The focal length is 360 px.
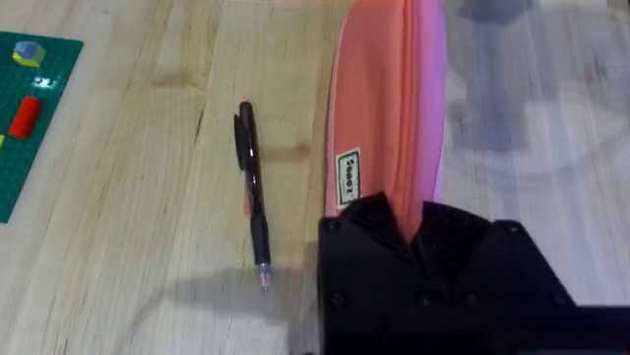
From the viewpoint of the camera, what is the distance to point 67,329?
0.233 meters

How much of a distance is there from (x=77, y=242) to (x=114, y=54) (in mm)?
161

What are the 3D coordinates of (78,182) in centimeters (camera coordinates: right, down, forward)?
(-17.4, 0.1, 26.7)

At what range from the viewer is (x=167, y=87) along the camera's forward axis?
0.297 m

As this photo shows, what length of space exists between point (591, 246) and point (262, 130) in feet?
0.851

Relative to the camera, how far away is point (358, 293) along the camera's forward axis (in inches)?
4.80

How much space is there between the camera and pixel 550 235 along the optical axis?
26.3 cm

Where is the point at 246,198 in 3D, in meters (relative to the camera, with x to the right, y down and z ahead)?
(-0.049, 0.013, 0.265)

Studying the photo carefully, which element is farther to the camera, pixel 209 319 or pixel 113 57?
pixel 113 57

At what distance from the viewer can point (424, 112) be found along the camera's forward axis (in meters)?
0.186

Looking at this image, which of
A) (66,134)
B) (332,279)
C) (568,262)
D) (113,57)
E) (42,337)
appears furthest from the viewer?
(113,57)

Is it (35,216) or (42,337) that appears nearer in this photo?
(42,337)

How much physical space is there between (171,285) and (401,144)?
0.582 feet

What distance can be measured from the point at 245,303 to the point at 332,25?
0.246 m

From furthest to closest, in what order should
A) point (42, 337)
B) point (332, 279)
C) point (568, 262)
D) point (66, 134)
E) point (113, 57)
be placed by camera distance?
point (113, 57) > point (66, 134) > point (568, 262) > point (42, 337) > point (332, 279)

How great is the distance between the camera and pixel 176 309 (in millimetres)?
239

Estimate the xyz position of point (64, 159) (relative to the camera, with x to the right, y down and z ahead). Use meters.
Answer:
(-0.189, -0.017, 0.273)

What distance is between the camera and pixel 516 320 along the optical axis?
0.101 metres

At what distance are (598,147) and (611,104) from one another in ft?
0.153

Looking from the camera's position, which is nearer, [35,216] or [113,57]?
[35,216]

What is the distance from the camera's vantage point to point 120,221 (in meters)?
0.258

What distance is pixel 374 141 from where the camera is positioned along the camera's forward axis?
0.202 m

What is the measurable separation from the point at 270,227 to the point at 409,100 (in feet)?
0.434
